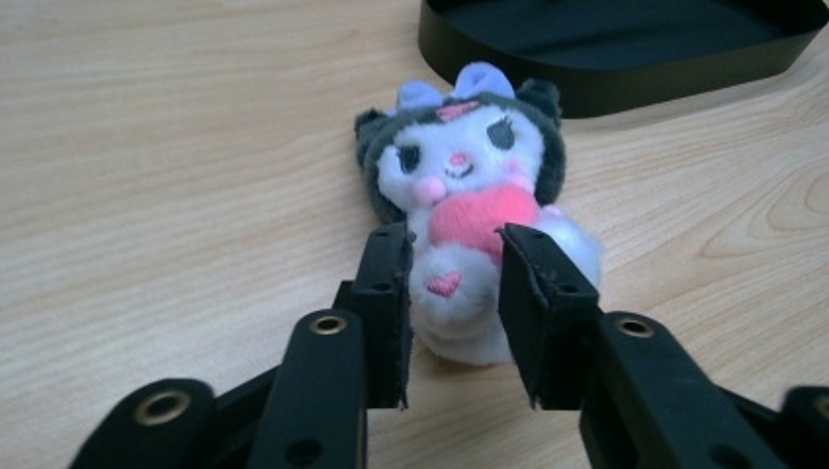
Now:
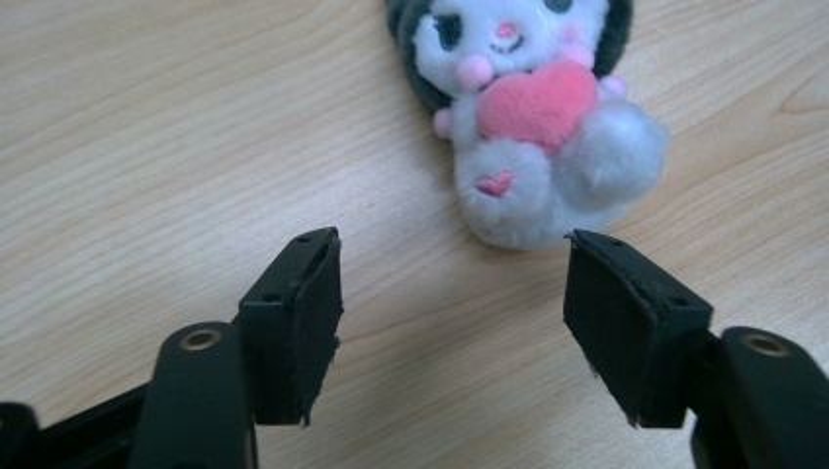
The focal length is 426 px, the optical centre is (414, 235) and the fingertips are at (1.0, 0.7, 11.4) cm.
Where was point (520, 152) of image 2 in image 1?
[469, 256]
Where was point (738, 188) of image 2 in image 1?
[677, 319]
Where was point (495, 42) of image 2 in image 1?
[449, 168]
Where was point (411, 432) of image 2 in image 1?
out of view
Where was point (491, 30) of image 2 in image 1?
[445, 158]
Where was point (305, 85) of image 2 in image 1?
[273, 200]
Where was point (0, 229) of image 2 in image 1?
out of view
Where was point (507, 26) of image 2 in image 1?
[459, 156]
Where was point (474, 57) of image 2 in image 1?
[429, 178]
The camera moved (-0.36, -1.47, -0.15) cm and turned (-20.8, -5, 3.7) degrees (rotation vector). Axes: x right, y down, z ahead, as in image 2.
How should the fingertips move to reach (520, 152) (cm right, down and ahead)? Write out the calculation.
Same point in image 1: (469, 256)
Lens distortion: small
Corrected for the turn = (469, 256) rotated by (20.8, 5, -3.7) degrees = (508, 91)
Shift in y = 91 - 152 = -61 px
Pixels from centre = 91 - 235 = -144 px
Depth = (focal length * move down - pixels from centre * move ahead) / shift = (426 * (-1.47) - (-144) * (-0.15)) / (-61) = (-626.22 - 21.6) / (-61) = -647.82 / (-61) = 10.6 cm
Right of the camera = (x - centre x) * depth / focal length = (520 - 414) * 10.6 / 426 = 2.6 cm
Down from the camera = (y - centre y) * depth / focal length = (152 - 235) * 10.6 / 426 = -2.1 cm
Offset = (right, down, depth) - fingertips = (2.6, -2.1, 10.6) - (1.0, 0.7, 11.4) = (1.6, -2.8, -0.8) cm
Between the fingers? no
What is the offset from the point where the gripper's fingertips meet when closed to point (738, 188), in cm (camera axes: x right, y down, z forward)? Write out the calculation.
Same point in image 1: (677, 319)
Lens distortion: small
Corrected for the turn = (677, 319) rotated by (20.8, 5, -3.7) degrees = (732, 143)
Shift in y = 143 - 188 = -45 px
Pixels from centre = 143 - 235 = -92 px
Depth = (focal length * move down - pixels from centre * move ahead) / shift = (426 * (-1.47) - (-92) * (-0.15)) / (-45) = (-626.22 - 13.8) / (-45) = -640.02 / (-45) = 14.2 cm
Right of the camera = (x - centre x) * depth / focal length = (738 - 414) * 14.2 / 426 = 10.8 cm
Down from the camera = (y - centre y) * depth / focal length = (188 - 235) * 14.2 / 426 = -1.6 cm
Offset = (right, down, depth) - fingertips = (10.8, -1.6, 14.2) - (1.0, 0.7, 11.4) = (9.8, -2.3, 2.8) cm
Between the fingers? no
